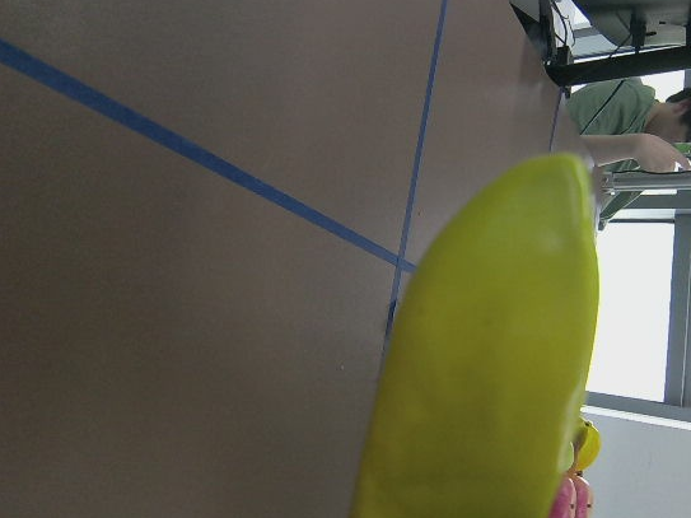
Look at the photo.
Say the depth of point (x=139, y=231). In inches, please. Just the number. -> 13.0
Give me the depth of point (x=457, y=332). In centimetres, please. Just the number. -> 10.7
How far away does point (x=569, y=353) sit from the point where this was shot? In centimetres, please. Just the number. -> 11.0
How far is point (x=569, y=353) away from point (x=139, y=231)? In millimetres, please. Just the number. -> 271
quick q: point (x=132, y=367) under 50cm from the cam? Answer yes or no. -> yes
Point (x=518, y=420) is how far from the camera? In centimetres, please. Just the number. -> 10.7
